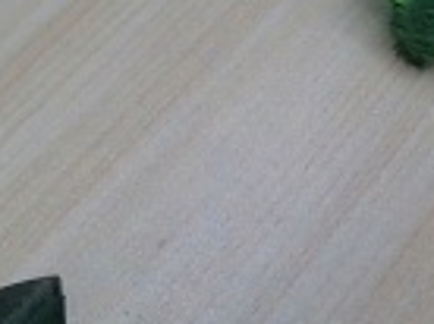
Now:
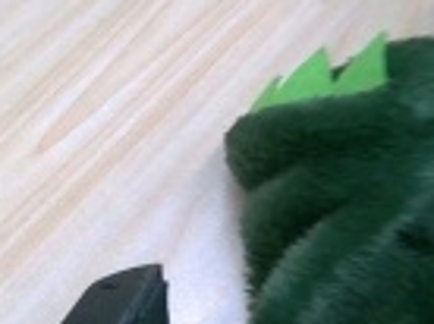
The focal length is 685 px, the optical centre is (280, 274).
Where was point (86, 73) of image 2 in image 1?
out of view
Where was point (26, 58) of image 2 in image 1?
out of view
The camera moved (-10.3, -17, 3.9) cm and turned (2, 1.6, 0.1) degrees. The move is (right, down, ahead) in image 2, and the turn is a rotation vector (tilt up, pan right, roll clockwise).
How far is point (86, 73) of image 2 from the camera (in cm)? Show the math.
Same point in image 1: out of view, so can't triangulate
Depth by eye ≈ 20.8 cm
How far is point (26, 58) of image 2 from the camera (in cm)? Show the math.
Same point in image 1: out of view, so can't triangulate
Depth by eye ≈ 21.1 cm
